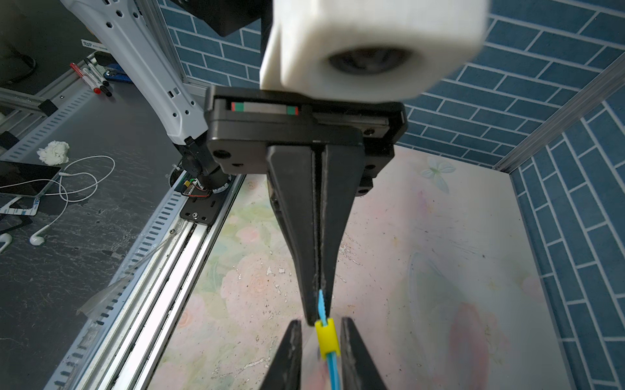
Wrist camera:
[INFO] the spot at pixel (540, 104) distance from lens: 21 inches
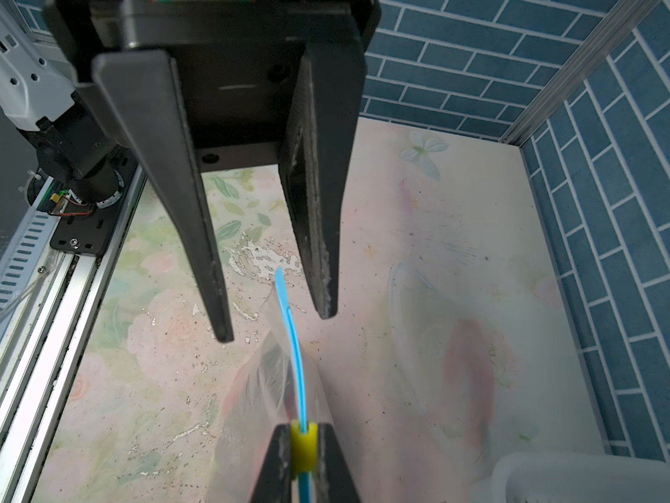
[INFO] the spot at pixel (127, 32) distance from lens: 3 inches
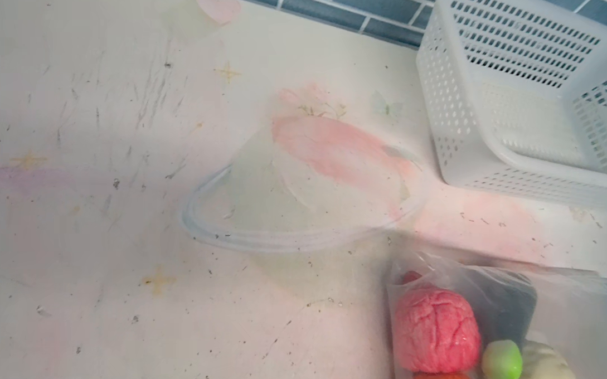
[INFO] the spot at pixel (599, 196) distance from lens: 17 inches
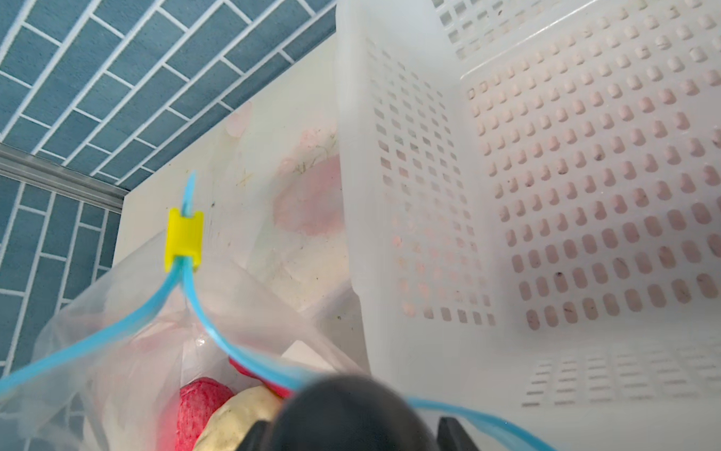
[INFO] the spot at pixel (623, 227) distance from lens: 8 inches
